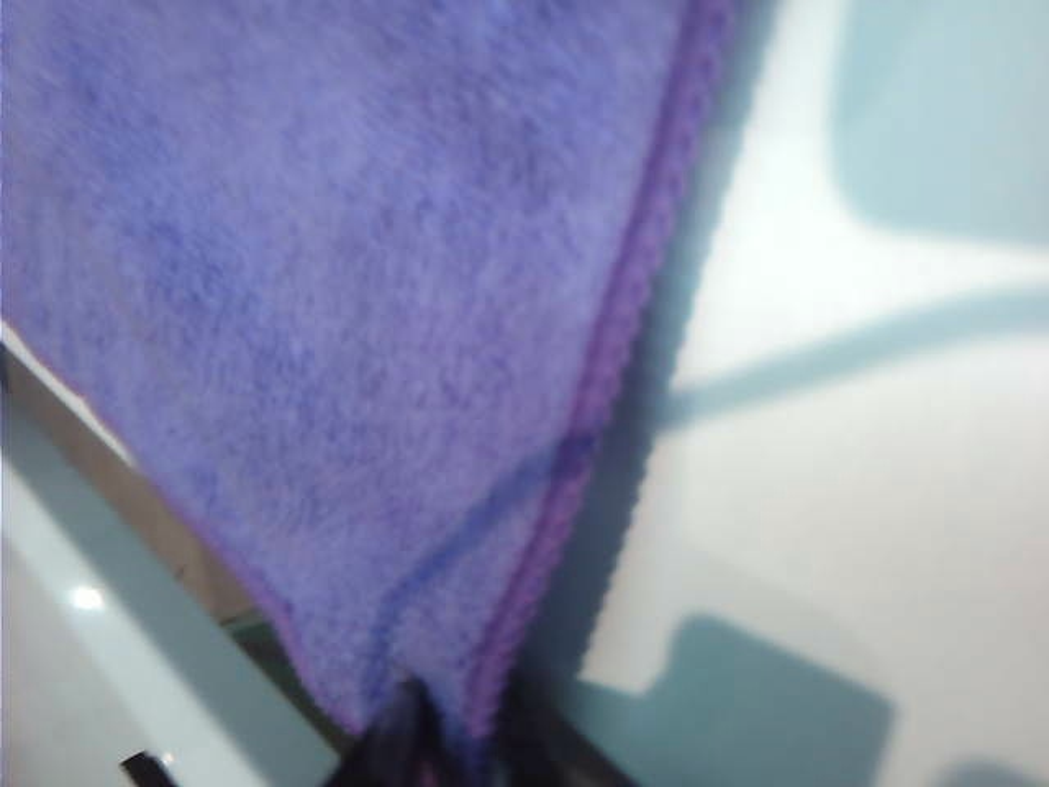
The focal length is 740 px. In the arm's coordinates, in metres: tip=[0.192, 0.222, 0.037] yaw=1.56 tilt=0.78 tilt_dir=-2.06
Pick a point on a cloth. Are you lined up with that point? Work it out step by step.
Cloth: pixel (330, 295)
Spot straight below the gripper: (464, 681)
Error right in the picture ≈ -0.030 m
Error up in the picture ≈ 0.047 m
Picture right, in the arm's axes = (cos(yaw), sin(yaw)) = (cos(1.56), sin(1.56)) = (0.011, 1.000)
Picture up, in the arm's axes = (-sin(yaw), cos(yaw)) = (-1.000, 0.011)
Move = error right × picture right + error up × picture up = -0.030 × (0.011, 1.000) + 0.047 × (-1.000, 0.011) = (-0.047, -0.029) m
New position = tip + move = (0.192, 0.222) + (-0.047, -0.029) = (0.145, 0.193) m
Distance to move = √((-0.047)² + (-0.029)²) = 0.055 m
Lined up (within 0.02 m)? 0.055 ≥ 0.02, so no
